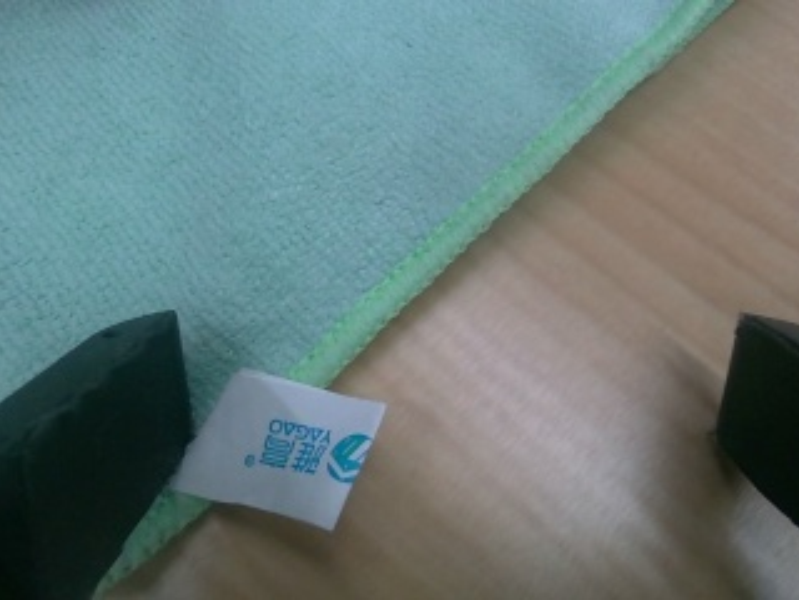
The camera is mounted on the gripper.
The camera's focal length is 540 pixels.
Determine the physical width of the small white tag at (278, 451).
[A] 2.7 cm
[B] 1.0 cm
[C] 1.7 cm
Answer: A
